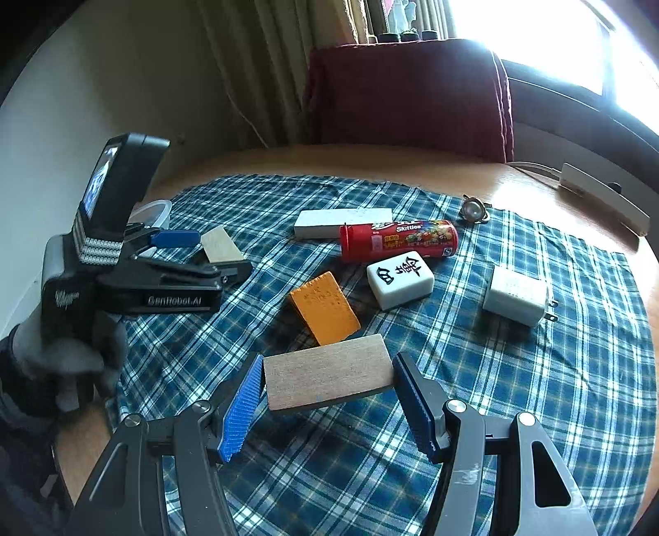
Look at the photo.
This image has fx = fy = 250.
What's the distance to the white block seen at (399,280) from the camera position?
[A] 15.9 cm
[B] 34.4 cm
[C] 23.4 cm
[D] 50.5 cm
A
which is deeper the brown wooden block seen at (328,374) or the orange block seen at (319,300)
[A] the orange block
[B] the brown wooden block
A
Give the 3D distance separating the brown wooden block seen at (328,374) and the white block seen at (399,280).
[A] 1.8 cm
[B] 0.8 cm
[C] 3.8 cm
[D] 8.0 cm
D
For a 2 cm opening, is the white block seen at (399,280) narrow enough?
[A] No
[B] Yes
A
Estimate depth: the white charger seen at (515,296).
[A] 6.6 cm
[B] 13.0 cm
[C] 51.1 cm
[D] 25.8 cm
B
